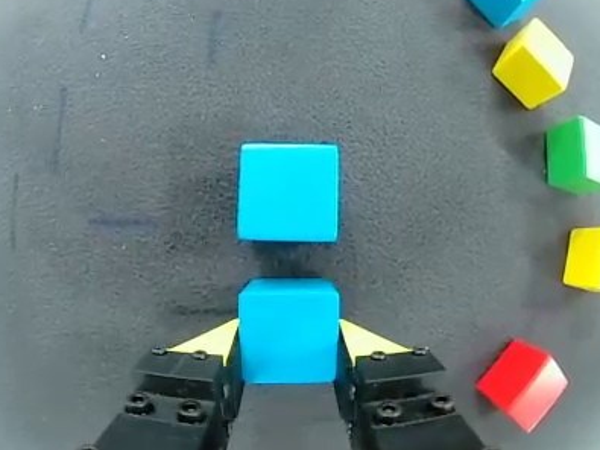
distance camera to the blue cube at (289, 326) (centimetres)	9.5
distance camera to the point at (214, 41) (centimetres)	12.6
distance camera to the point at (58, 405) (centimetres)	12.0
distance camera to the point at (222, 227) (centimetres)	12.5
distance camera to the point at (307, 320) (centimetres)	9.5
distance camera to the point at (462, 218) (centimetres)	12.7
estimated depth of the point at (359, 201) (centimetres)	12.6
